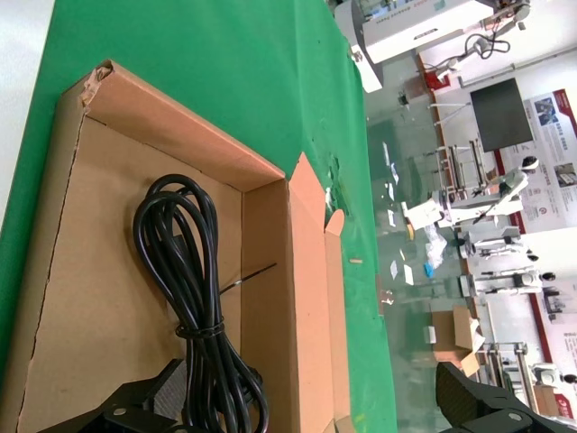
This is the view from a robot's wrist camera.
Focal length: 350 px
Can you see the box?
yes
